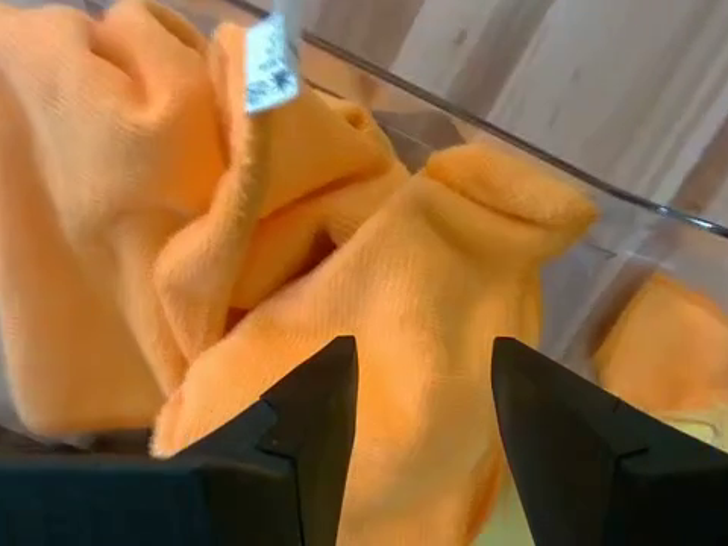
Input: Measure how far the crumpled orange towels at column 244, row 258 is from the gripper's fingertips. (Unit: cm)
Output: 7.0 cm.
